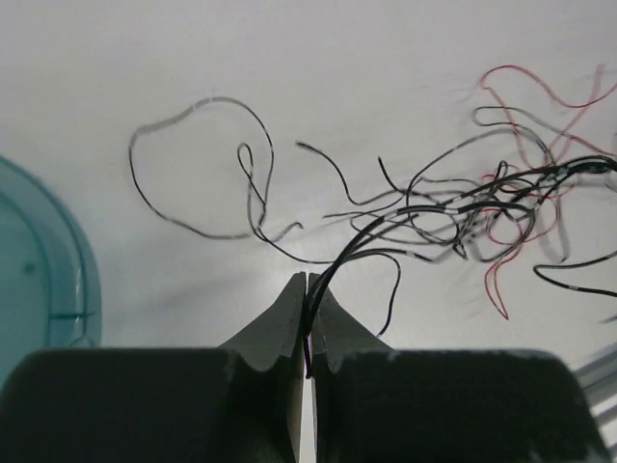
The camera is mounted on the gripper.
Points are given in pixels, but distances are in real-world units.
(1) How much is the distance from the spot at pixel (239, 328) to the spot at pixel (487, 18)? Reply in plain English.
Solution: The 3D distance between the spot at pixel (239, 328) and the spot at pixel (487, 18) comes to 34.6 cm.
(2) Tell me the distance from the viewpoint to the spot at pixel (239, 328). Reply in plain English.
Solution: The spot at pixel (239, 328) lies at roughly 27.2 cm from the camera.
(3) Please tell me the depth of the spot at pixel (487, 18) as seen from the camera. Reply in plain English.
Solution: Measured from the camera, the spot at pixel (487, 18) is 33.2 cm away.
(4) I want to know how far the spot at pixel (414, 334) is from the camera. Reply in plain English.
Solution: By my estimate, the spot at pixel (414, 334) is 29.3 cm from the camera.
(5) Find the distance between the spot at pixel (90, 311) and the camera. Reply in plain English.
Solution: The depth at the spot at pixel (90, 311) is 18.6 cm.
